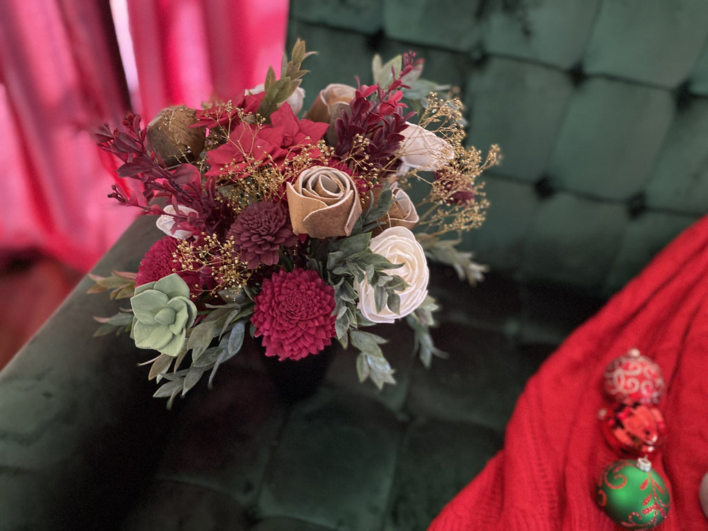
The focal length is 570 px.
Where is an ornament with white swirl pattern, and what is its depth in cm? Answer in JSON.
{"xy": [633, 379], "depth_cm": 60.9}
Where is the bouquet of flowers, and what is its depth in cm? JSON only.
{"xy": [294, 218], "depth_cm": 41.0}
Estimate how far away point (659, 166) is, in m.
0.700
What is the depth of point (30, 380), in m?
0.510
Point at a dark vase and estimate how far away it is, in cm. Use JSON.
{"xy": [299, 373], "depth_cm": 57.2}
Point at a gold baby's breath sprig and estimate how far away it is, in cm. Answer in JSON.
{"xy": [458, 193], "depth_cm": 51.5}
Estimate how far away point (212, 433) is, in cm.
60.0
